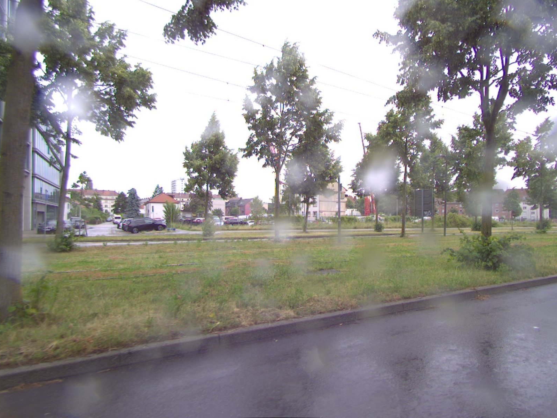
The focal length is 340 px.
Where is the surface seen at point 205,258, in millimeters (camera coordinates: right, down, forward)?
(-1980, 1304, 9337)

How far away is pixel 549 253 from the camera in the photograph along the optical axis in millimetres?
11085

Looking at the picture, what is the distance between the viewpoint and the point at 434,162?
140 feet

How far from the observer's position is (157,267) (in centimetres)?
776

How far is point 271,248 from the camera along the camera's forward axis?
11.8 metres

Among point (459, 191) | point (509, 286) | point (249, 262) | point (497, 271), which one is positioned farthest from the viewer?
point (459, 191)

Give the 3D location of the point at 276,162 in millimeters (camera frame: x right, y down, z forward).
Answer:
(-118, -2451, 18696)

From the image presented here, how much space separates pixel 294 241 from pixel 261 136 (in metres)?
5.90

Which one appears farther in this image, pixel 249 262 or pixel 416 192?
pixel 416 192

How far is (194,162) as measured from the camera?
1047 inches

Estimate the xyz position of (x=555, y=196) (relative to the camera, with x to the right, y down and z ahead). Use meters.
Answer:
(47.19, -2.09, 58.01)

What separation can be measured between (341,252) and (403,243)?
16.4 feet

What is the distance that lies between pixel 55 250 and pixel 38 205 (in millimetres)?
49208

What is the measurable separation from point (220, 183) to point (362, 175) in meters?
16.5

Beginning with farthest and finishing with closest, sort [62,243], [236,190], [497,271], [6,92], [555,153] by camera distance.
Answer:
1. [555,153]
2. [236,190]
3. [62,243]
4. [497,271]
5. [6,92]

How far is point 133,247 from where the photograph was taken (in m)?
12.7

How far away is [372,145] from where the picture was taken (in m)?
23.5

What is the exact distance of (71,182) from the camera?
2365 centimetres

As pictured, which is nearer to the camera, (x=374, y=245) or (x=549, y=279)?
(x=549, y=279)

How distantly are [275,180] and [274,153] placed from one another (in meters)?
1.50

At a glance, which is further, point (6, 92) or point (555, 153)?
point (555, 153)

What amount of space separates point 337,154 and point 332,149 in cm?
125

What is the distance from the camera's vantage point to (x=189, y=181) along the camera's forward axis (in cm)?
3014
